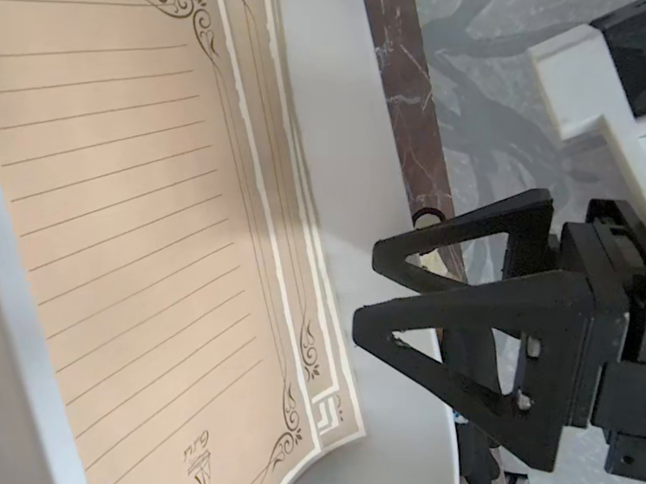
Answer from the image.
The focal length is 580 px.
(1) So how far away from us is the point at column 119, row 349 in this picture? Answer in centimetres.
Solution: 22.2 centimetres
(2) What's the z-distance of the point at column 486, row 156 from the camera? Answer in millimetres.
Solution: 776 millimetres
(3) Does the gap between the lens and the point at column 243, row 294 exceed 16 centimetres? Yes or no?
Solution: yes
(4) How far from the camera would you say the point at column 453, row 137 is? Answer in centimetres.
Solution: 78.3 centimetres
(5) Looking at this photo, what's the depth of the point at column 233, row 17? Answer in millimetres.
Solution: 309 millimetres
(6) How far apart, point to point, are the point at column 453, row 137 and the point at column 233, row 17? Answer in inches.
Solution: 20.1 inches
